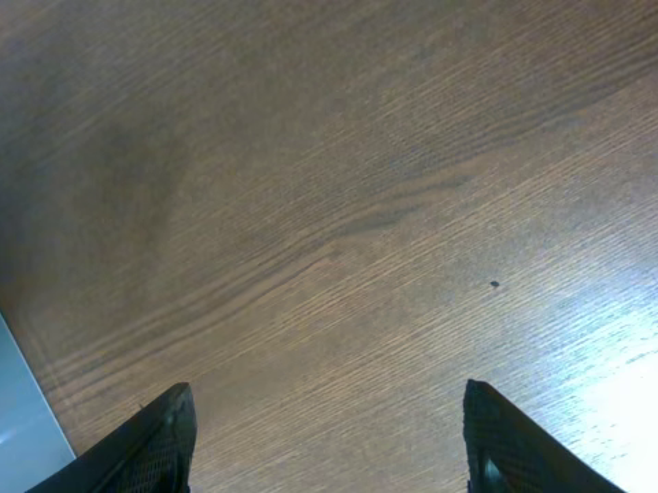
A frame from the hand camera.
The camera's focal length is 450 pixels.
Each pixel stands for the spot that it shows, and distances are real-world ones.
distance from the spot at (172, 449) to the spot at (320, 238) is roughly 23.1 cm
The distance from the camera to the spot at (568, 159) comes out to 29.2 cm.
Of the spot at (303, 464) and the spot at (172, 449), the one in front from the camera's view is the spot at (172, 449).
